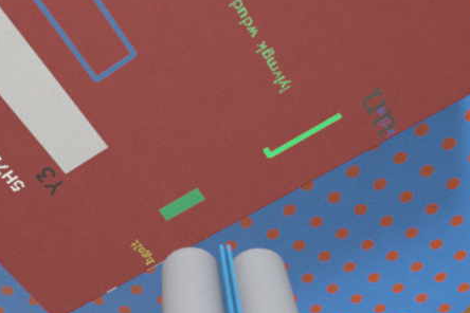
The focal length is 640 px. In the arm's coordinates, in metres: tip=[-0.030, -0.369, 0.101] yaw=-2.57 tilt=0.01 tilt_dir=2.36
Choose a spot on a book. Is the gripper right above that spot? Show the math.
Book: pixel (143, 107)
Spot straight below the gripper: (194, 83)
Error right in the picture: about -0.016 m
Error up in the picture: about -0.008 m
Picture right, in the arm's axes = (cos(yaw), sin(yaw)) = (cos(-2.57), sin(-2.57)) = (-0.841, -0.541)
Picture up, in the arm's axes = (-sin(yaw), cos(yaw)) = (0.541, -0.841)
Move = error right * picture right + error up * picture up = -0.016 * (-0.841, -0.541) + (-0.008) * (0.541, -0.841) = (0.009, 0.015) m
Target = tip + move = (-0.030, -0.369) + (0.009, 0.015) = (-0.021, -0.354) m
Distance to move = sqrt(0.009^2 + 0.015^2) = 0.017 m
Lined up (within 0.02 m)? 0.017 < 0.02, so yes
